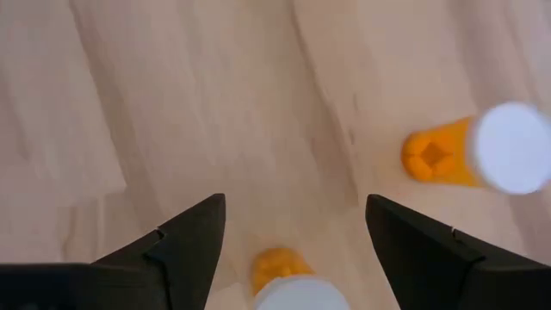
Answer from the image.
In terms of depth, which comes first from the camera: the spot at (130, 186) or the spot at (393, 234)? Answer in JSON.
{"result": "spot at (393, 234)"}

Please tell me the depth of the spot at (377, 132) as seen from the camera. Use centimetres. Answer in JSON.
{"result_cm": 19.8}

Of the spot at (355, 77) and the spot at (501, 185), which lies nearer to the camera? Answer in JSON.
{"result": "spot at (501, 185)"}

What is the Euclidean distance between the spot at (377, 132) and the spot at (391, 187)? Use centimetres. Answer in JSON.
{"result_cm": 4.0}

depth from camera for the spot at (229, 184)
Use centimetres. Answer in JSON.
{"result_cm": 18.0}

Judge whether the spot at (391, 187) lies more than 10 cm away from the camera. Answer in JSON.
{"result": true}

